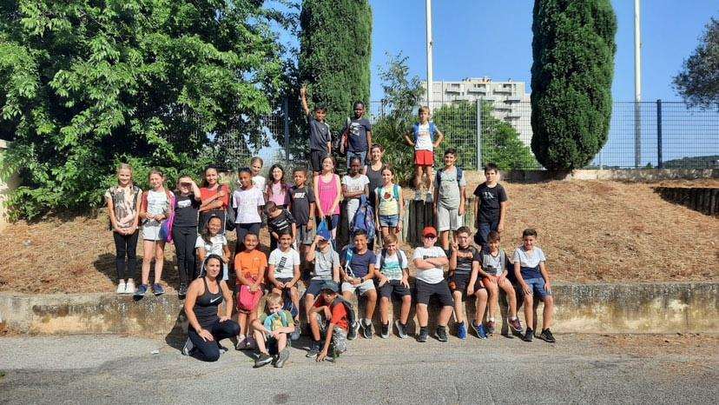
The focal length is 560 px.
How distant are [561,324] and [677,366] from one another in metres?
1.53

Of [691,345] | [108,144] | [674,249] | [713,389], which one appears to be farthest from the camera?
[108,144]

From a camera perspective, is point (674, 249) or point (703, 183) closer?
point (674, 249)

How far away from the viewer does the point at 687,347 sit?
6.71m

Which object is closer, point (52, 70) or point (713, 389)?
point (713, 389)

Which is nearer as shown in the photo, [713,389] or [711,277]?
[713,389]

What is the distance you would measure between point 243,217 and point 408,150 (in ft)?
17.3

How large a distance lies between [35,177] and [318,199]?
6.20 metres

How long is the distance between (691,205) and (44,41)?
12570 millimetres

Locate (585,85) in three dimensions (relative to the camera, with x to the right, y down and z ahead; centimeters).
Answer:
(486, -251, 1213)

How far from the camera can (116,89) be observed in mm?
9734

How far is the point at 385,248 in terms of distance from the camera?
731 cm

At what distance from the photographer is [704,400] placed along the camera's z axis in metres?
5.03

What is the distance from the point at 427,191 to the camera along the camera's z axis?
10383mm

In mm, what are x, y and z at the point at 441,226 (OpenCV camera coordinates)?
(1203, 350, 8281)

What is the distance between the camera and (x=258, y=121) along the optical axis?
1242 cm

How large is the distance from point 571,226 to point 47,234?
958 cm

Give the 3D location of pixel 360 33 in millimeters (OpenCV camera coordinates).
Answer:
(29, -3819, 12773)

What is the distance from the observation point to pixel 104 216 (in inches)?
438

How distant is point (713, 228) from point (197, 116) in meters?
9.78

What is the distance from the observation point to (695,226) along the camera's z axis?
9.70 m

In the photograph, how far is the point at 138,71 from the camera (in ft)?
33.6

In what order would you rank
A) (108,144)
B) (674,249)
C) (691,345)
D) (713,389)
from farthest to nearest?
(108,144), (674,249), (691,345), (713,389)
